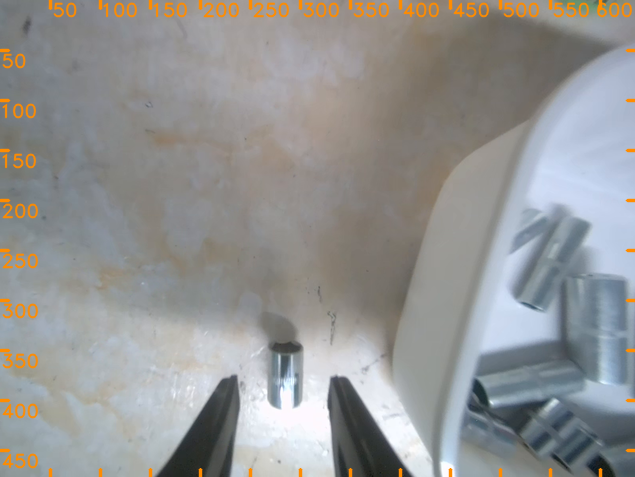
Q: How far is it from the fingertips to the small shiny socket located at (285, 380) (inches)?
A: I'd put it at 1.3 inches.
